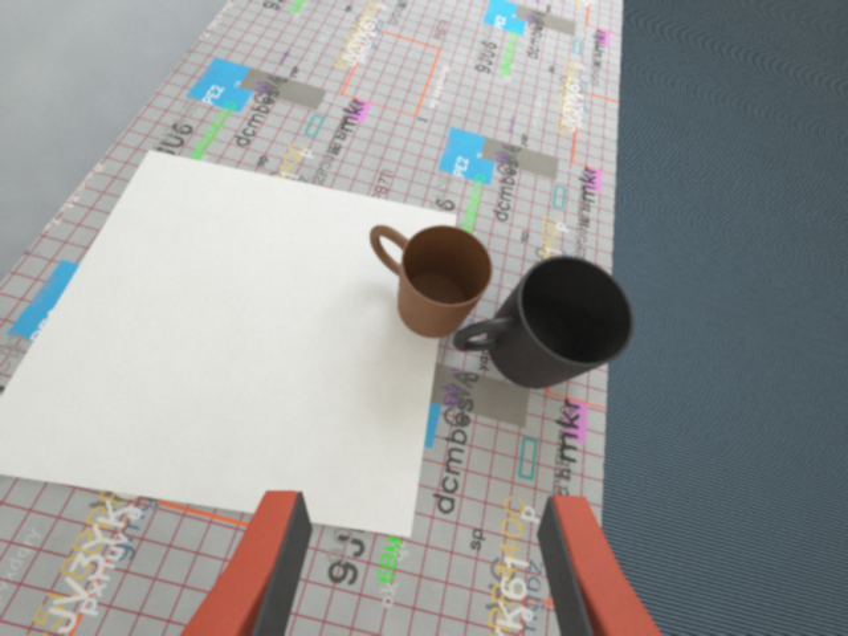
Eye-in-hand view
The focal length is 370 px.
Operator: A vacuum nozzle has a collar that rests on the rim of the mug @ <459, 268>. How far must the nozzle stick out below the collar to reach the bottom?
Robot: About 0.07 metres.
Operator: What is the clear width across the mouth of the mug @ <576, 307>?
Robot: About 0.08 metres.
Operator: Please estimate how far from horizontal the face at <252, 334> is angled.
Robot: About 0 deg.
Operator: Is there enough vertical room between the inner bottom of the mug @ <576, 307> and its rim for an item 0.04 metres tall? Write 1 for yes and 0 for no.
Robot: 1
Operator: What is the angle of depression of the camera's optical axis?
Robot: About 67 deg.
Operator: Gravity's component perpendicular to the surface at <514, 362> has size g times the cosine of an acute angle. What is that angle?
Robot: About 89 deg.
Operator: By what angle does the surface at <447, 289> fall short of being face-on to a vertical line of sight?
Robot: About 1 deg.
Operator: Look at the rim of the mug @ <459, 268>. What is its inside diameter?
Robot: About 0.07 metres.
